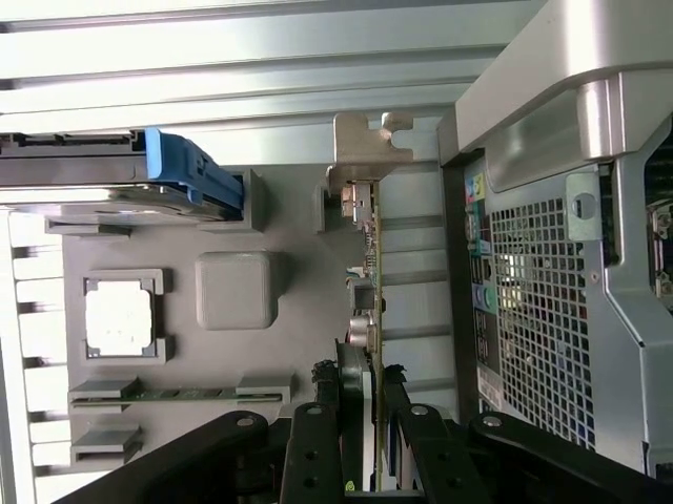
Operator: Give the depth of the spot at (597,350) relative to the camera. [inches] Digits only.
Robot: 6.0
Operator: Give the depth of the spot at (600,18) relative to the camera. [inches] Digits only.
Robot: 5.1
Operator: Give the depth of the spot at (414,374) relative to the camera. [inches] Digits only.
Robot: 11.8
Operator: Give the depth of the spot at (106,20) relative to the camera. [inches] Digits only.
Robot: 11.6
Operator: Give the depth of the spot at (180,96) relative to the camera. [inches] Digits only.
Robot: 11.6
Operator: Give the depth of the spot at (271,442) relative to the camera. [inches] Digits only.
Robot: 3.9
